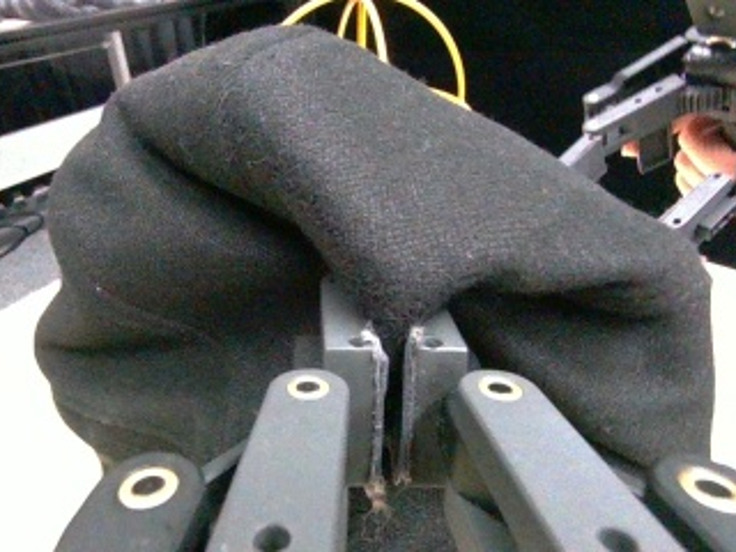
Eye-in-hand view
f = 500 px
Prompt: Compute the depth of the cap at 359,196 in camera coordinates.
(1) 9 mm
(2) 89 mm
(3) 19 mm
(4) 41 mm
Response: (2) 89 mm

Prompt: How far away does the surface at 33,116 sit from the point where this was shot?
(1) 3136 mm
(2) 942 mm
(3) 1719 mm
Response: (3) 1719 mm

Prompt: Give me the depth of the surface at 546,129.
(1) 2569 mm
(2) 1409 mm
Response: (2) 1409 mm

Prompt: What's nearer the camera in this picture, the surface at 681,477 or the surface at 357,272?
(1) the surface at 681,477
(2) the surface at 357,272
Response: (1) the surface at 681,477

Prompt: The surface at 3,511 or the surface at 576,198: which one is nearer the camera?
(1) the surface at 576,198
(2) the surface at 3,511
Response: (1) the surface at 576,198

Prompt: Give the depth of the surface at 438,422 relative to the camera.
(1) 138 mm
(2) 84 mm
Response: (2) 84 mm

Prompt: How far is the cap at 359,196 away from the surface at 357,272?
(1) 14 mm
(2) 120 mm
(3) 58 mm
(4) 28 mm
Response: (1) 14 mm

